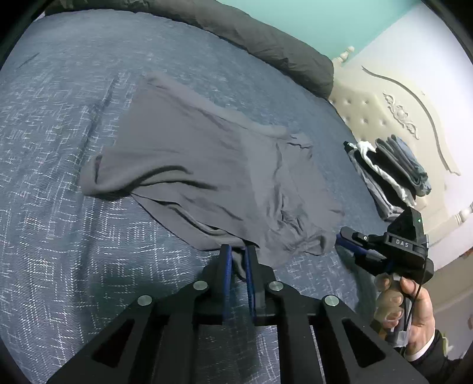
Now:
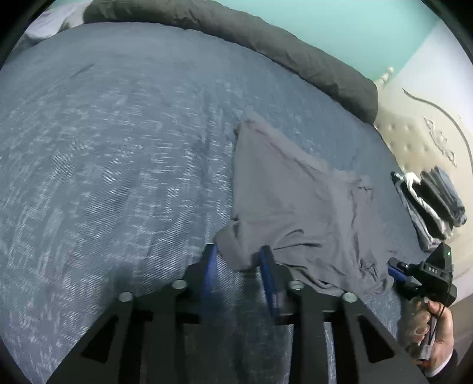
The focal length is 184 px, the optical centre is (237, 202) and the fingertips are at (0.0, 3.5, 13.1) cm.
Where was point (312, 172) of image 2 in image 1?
[220, 122]
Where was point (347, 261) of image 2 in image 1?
[256, 209]
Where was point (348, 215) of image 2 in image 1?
[269, 166]
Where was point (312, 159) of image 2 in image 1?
[224, 111]
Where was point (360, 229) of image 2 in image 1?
[287, 181]
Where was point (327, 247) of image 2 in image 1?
[223, 190]
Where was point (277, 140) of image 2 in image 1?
[178, 92]
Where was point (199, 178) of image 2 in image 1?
[87, 128]
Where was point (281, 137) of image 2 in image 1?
[186, 90]
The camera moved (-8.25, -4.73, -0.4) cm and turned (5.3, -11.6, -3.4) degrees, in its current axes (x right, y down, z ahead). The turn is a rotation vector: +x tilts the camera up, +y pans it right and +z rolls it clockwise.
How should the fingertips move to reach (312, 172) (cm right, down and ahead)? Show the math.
In image 1: (220, 122)
Lens distortion: too large to triangulate
Depth ≈ 24.6 cm
Right of the camera ≈ 10.7 cm
Down from the camera ≈ -4.3 cm
From the fingertips = (right, down, depth) − fingertips = (10.7, -4.3, 24.6) − (0.0, 3.5, 13.1) = (10.7, -7.8, 11.5) cm
Between the fingers? no
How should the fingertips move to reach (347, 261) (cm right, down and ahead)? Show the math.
In image 1: (256, 209)
Lens distortion: too large to triangulate
Depth ≈ 19.9 cm
Right of the camera ≈ 14.2 cm
Down from the camera ≈ 7.6 cm
From the fingertips = (right, down, depth) − fingertips = (14.2, 7.6, 19.9) − (0.0, 3.5, 13.1) = (14.2, 4.1, 6.8) cm
Between the fingers? no
